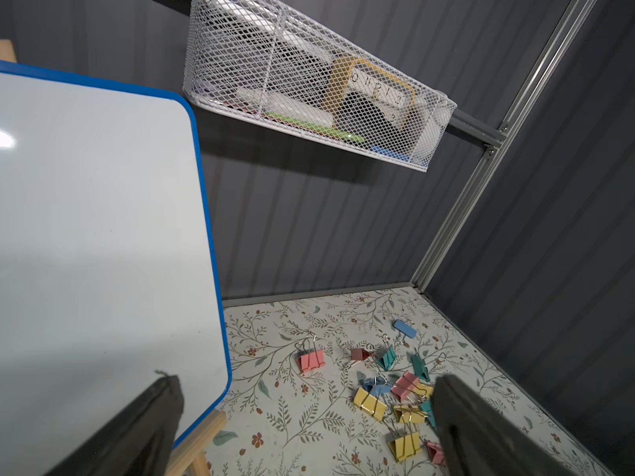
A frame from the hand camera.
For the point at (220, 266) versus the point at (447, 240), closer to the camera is the point at (220, 266).
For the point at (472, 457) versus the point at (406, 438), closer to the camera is the point at (472, 457).
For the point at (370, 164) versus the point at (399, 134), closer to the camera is the point at (399, 134).
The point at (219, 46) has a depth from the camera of 27 cm.
